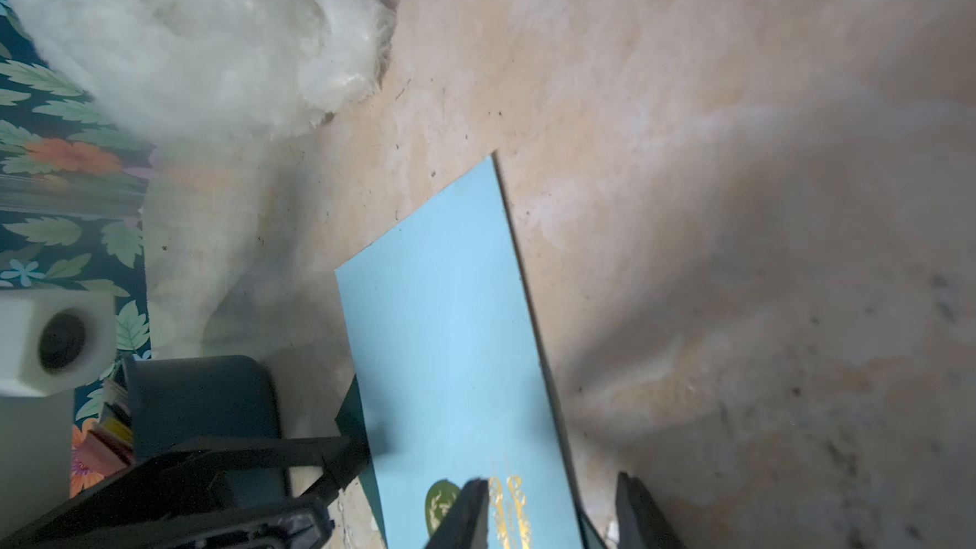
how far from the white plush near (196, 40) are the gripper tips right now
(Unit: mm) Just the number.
189
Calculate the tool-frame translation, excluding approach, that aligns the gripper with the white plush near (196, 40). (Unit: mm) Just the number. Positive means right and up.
-127, 103
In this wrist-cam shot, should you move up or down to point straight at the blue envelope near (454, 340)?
up
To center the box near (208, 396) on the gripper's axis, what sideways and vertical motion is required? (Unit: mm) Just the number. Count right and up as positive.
-196, -62
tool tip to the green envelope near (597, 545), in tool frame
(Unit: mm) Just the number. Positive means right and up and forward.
16, -18, 1
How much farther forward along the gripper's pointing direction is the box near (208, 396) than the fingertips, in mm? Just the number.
104
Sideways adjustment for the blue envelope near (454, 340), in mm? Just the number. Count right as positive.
-33
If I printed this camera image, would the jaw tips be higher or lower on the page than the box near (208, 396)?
lower
